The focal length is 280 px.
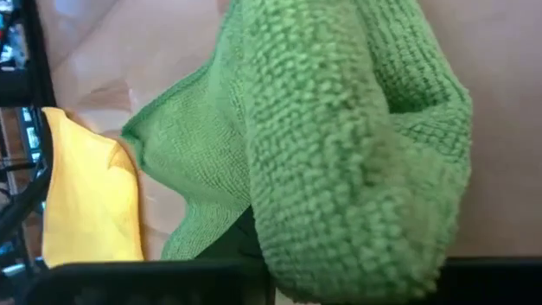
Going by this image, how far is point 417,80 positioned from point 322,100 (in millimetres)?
36

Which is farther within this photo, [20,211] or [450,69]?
[20,211]

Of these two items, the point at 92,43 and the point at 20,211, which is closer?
the point at 92,43

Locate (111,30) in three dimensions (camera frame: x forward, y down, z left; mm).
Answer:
(225, -99, 130)

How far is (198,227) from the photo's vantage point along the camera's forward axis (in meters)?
0.161

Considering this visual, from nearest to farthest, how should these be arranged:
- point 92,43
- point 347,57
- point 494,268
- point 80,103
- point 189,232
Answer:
point 494,268 < point 347,57 < point 189,232 < point 92,43 < point 80,103

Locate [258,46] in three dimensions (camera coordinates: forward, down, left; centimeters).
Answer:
(6.8, -2.6, 0.3)

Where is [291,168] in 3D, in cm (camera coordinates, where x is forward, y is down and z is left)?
(6.2, 0.3, -0.5)

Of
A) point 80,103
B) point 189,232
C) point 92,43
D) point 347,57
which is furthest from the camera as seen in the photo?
point 80,103

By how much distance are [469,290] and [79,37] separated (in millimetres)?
354

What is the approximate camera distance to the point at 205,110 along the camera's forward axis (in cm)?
14.9

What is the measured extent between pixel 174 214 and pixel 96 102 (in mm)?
155

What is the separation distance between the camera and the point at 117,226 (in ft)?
0.848

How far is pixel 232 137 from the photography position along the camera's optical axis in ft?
0.445

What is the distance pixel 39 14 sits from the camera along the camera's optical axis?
37.6cm

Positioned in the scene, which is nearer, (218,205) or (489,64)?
(489,64)

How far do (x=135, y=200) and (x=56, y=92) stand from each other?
0.249 metres

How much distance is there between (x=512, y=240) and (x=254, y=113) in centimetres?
7.2

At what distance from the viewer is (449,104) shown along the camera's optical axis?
0.246ft

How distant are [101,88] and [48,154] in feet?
0.757

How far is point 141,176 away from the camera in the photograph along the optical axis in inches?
8.91

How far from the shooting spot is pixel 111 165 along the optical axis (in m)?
0.250

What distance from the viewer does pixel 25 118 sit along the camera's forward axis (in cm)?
39.7
